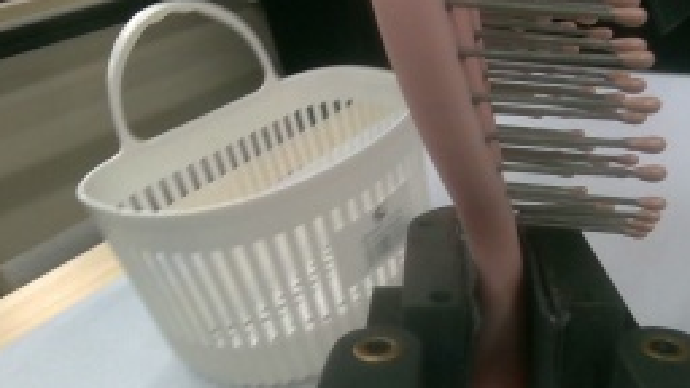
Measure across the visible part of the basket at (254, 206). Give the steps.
Real size ≈ 15.9 cm
Opposite edges: (181, 358), (289, 76)
Size in the image = √((289 − 181)² + (358 − 76)²) = 302 px
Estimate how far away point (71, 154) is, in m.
1.338
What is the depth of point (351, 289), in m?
0.255
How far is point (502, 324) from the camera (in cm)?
8.6
